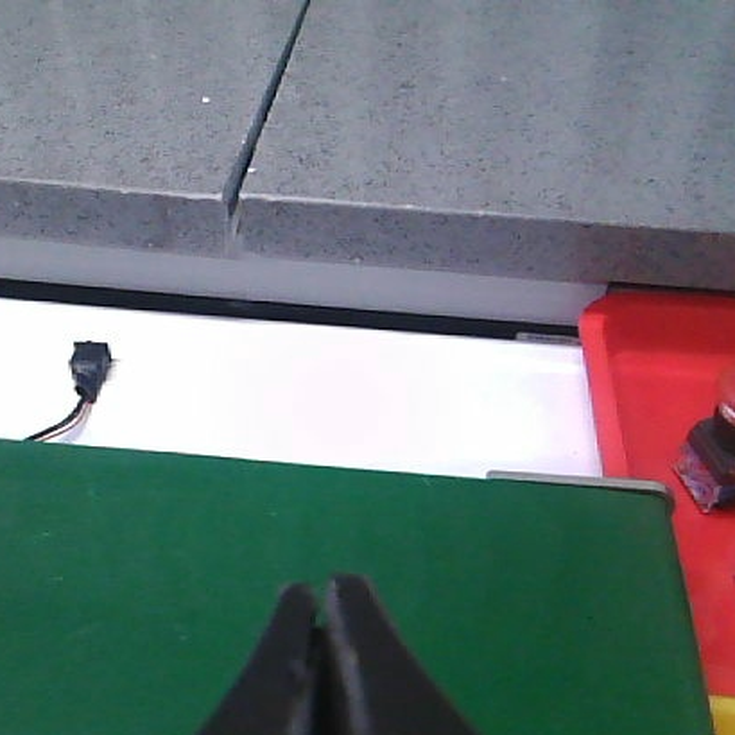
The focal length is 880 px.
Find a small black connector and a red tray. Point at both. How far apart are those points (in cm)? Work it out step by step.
Small black connector: at (92, 359), depth ≈ 51.6 cm
Red tray: at (657, 348), depth ≈ 53.1 cm
Offset in the image plane ≈ 33.5 cm
Depth offset = 53.1 - 51.6 = 1.5 cm
Distance = sqrt(offset in the image plane^2 + depth offset^2) = sqrt(33.5^2 + 1.5^2) = 33.5 cm
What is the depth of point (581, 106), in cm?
56.3
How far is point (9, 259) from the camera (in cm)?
56.4
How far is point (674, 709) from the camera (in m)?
0.313
